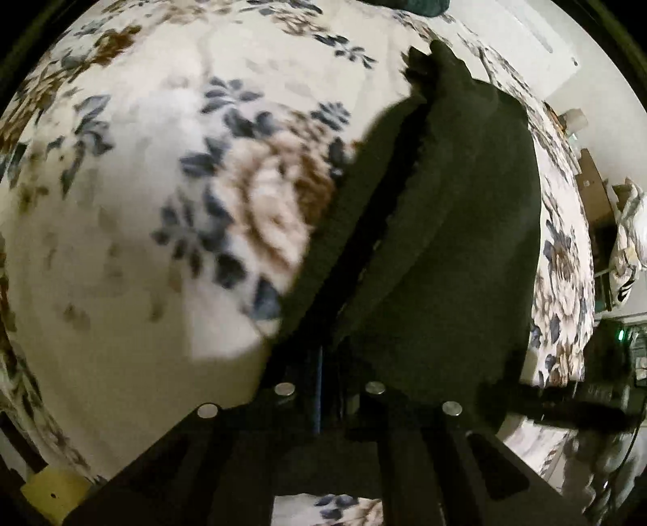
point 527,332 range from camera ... 8 inches
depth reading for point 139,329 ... 4 inches
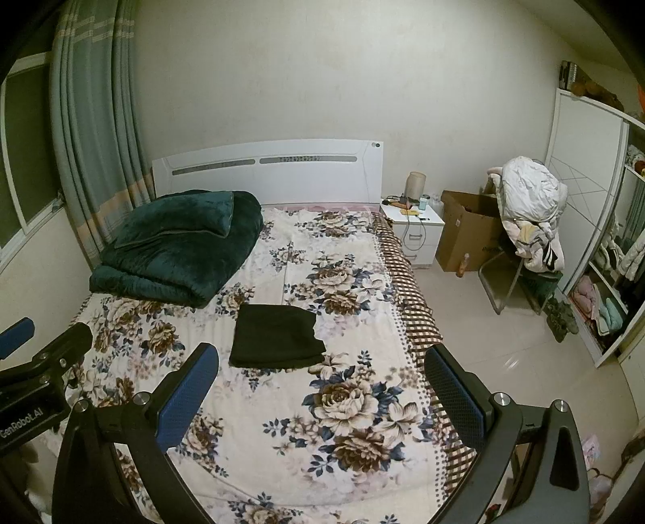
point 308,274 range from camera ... 44 inches
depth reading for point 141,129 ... 52 inches
